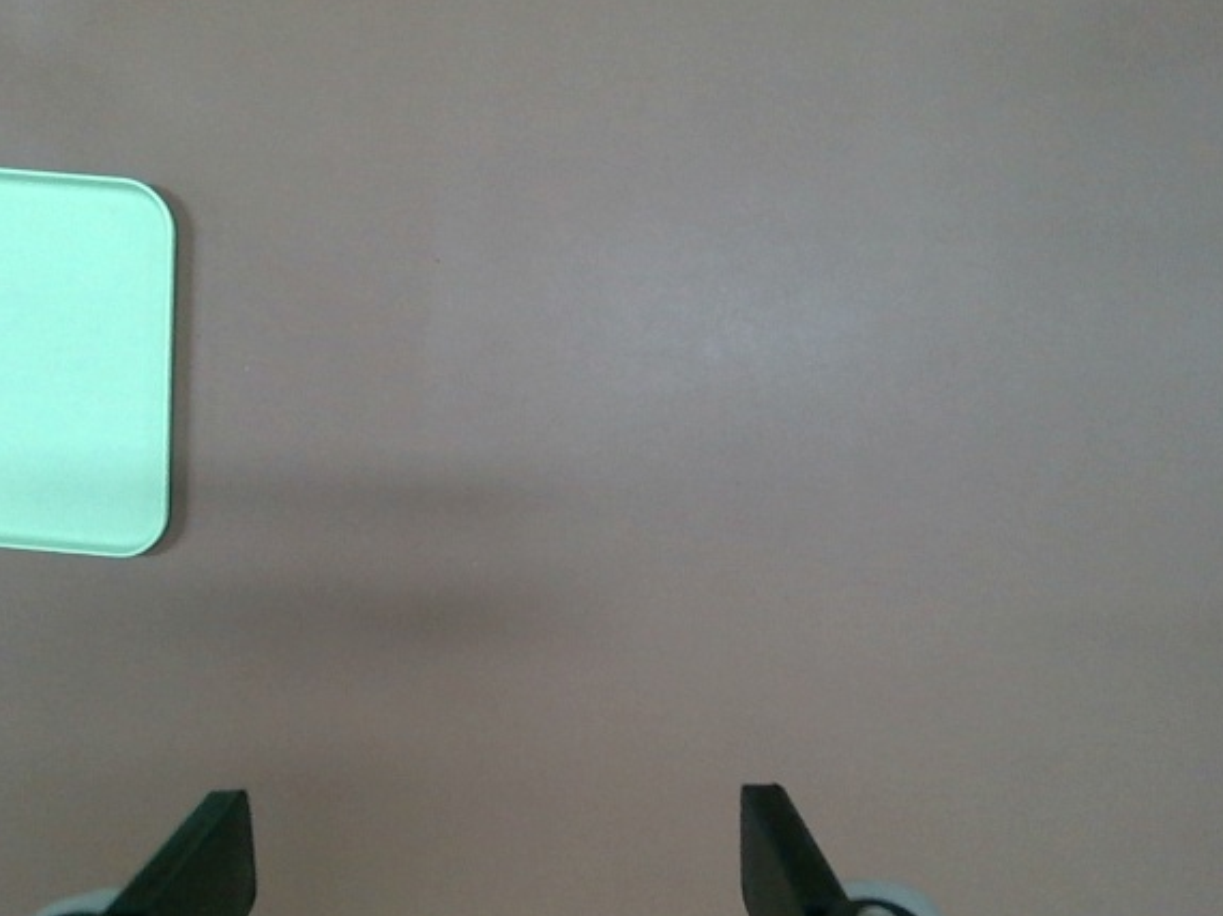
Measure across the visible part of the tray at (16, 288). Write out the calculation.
True size ~ 26.7 cm
Edges: (10, 546), (18, 173)
Apparent size = sqrt((18 - 10)**2 + (546 - 173)**2) = 373 px
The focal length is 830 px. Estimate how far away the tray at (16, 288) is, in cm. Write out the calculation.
Depth = focal length * true size / apparent size = 830 * 26.7 / 373 = 59.4 cm
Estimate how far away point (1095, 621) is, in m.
0.60
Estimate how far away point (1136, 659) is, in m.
0.60
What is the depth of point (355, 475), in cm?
59.8
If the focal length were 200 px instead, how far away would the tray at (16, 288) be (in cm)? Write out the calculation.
Depth = focal length * true size / apparent size = 200 * 26.7 / 373 = 14.3 cm
